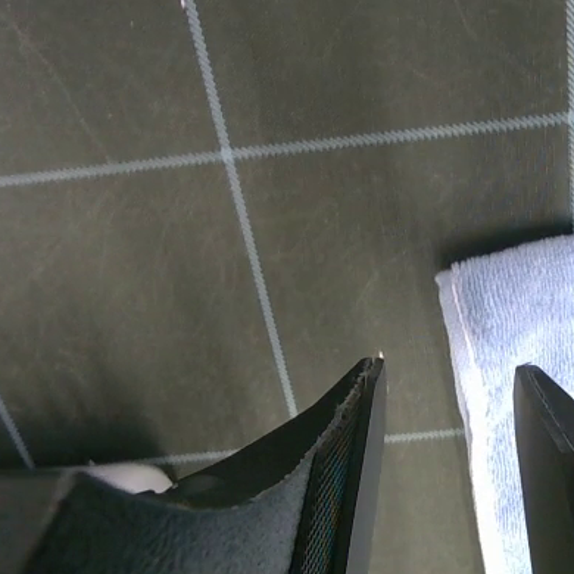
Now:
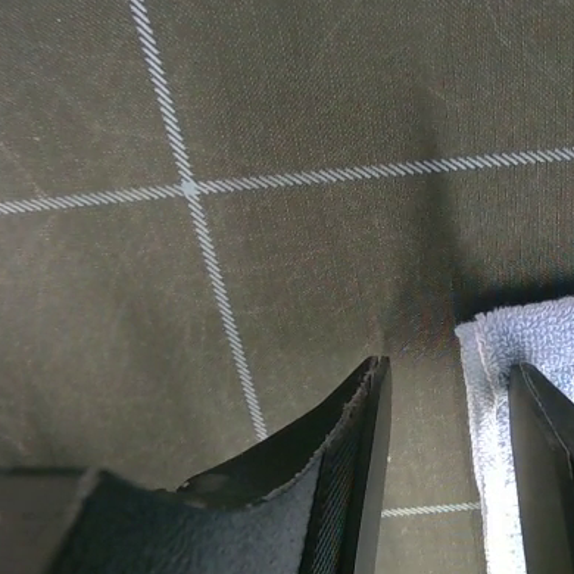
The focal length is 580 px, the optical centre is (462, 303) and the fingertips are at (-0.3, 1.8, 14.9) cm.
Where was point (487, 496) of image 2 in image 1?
[471, 427]
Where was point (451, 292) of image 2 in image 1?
[435, 237]
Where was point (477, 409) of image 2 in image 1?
[457, 349]
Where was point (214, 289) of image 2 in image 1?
[244, 237]
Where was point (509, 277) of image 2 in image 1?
[482, 223]
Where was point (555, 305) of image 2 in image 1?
[519, 253]
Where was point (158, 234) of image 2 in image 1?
[201, 193]
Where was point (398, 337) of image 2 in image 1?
[392, 277]
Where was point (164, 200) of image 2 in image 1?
[206, 164]
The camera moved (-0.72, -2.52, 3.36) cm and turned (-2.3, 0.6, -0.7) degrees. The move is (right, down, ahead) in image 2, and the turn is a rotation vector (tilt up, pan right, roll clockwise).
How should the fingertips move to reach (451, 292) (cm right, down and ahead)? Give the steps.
In image 1: (435, 237)
Lens distortion: small
With the camera's turn undone = (435, 237) rotated by (2.3, -0.6, 0.7) degrees = (430, 213)
Shift in y = 213 - 292 = -79 px
Pixels from centre = 213 - 303 = -90 px
Depth = (focal length * move down - pixels from centre * move ahead) / shift = (580 * (-2.52) - (-90) * 3.36) / (-79) = (-1461.6 - (-302.4)) / (-79) = -1159.2 / (-79) = 14.7 cm
Right of the camera = (x - centre x) * depth / focal length = (451 - 462) * 14.7 / 580 = -0.3 cm
Down from the camera = (y - centre y) * depth / focal length = (292 - 303) * 14.7 / 580 = -0.3 cm
From the fingertips = (right, down, depth) - fingertips = (-0.3, -0.3, 14.7) - (-0.3, 1.8, 14.9) = (0.0, -2.1, -0.2) cm
Between the fingers? maybe
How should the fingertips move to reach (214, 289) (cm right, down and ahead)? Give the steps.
In image 1: (244, 237)
Lens distortion: small
With the camera's turn undone = (244, 237) rotated by (2.3, -0.6, 0.7) degrees = (237, 210)
Shift in y = 210 - 289 = -79 px
Pixels from centre = 210 - 303 = -93 px
Depth = (focal length * move down - pixels from centre * move ahead) / shift = (580 * (-2.52) - (-93) * 3.36) / (-79) = (-1461.6 - (-312.48)) / (-79) = -1149.12 / (-79) = 14.5 cm
Right of the camera = (x - centre x) * depth / focal length = (214 - 462) * 14.5 / 580 = -6.2 cm
Down from the camera = (y - centre y) * depth / focal length = (289 - 303) * 14.5 / 580 = -0.3 cm
From the fingertips = (right, down, depth) - fingertips = (-6.2, -0.3, 14.5) - (-0.3, 1.8, 14.9) = (-5.9, -2.1, -0.4) cm
Between the fingers? no
